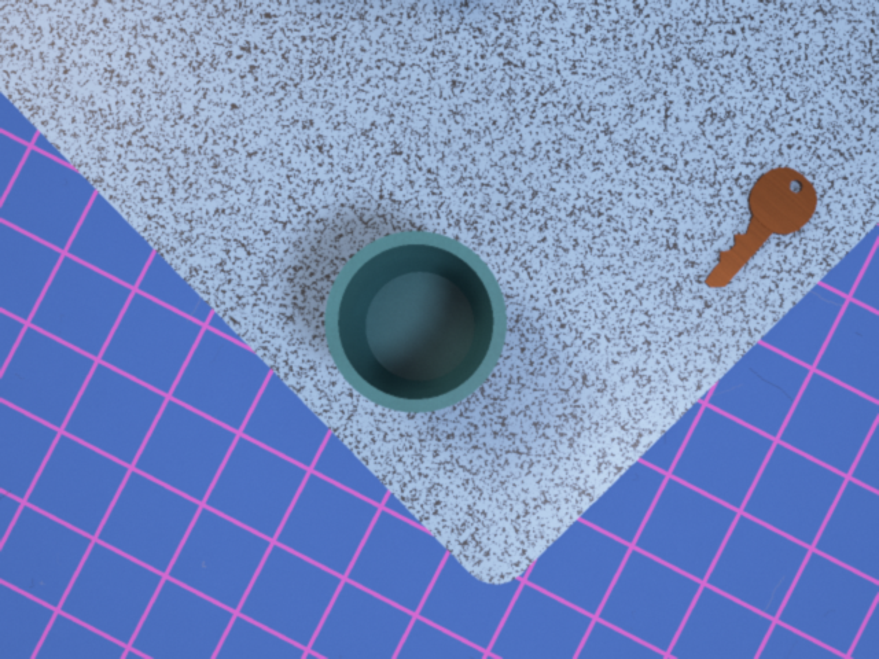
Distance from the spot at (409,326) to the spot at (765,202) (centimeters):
12
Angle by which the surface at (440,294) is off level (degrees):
0
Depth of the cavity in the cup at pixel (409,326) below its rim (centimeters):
5
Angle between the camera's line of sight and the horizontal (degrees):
89
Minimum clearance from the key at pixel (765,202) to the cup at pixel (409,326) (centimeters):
7
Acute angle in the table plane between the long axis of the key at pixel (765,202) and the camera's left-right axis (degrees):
48
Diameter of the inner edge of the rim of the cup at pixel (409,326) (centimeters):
4
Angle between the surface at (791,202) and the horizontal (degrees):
0
